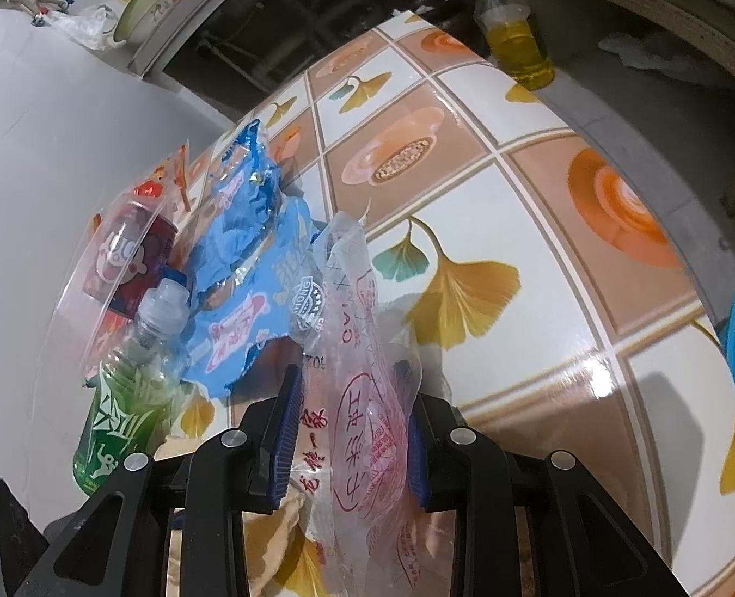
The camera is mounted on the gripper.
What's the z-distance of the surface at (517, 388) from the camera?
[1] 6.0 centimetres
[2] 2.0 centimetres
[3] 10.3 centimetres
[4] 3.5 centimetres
3
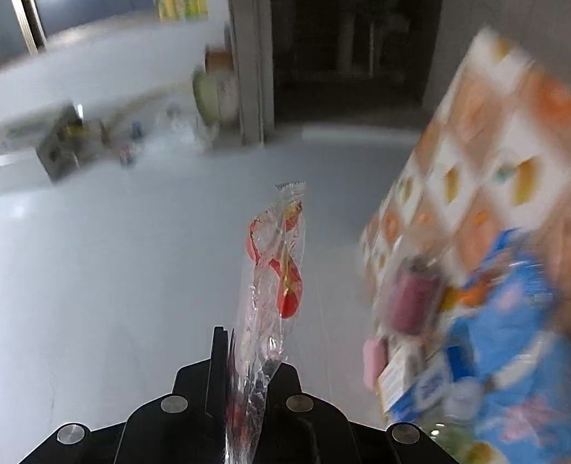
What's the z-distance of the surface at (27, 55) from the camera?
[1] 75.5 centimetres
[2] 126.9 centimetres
2
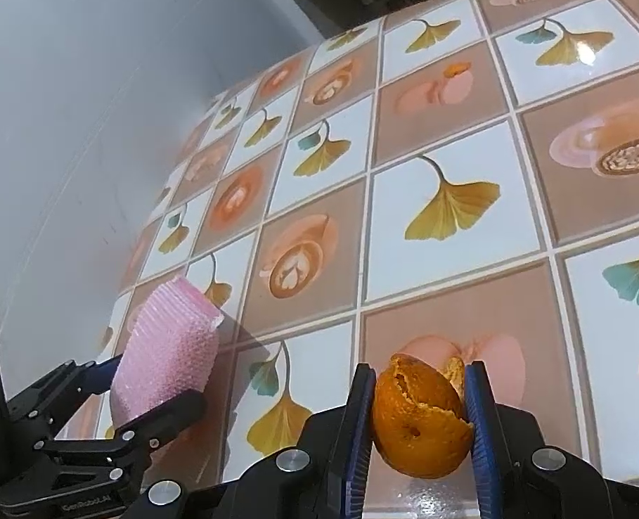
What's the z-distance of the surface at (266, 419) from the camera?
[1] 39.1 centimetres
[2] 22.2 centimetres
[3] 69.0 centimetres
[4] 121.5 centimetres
2
